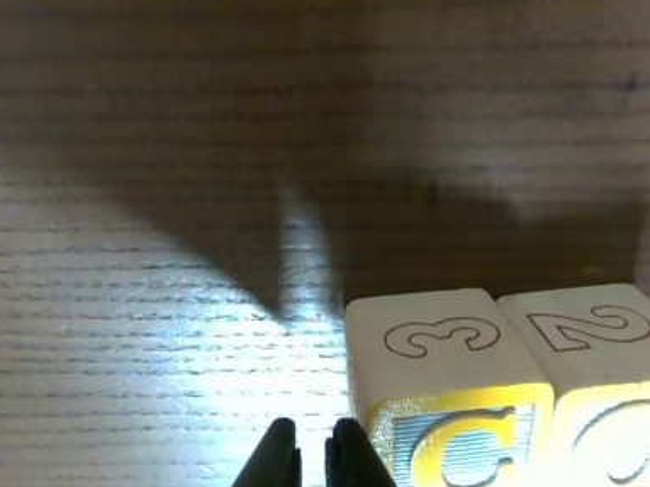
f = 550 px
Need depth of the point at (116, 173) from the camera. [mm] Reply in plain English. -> The depth of the point at (116, 173) is 96 mm.
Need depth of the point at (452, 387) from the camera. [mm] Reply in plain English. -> The depth of the point at (452, 387) is 84 mm.
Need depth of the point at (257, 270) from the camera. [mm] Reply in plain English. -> The depth of the point at (257, 270) is 106 mm.
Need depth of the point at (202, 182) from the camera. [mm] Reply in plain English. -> The depth of the point at (202, 182) is 98 mm.
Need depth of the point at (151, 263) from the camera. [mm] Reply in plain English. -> The depth of the point at (151, 263) is 104 mm.
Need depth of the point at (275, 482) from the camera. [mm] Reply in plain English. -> The depth of the point at (275, 482) is 70 mm.
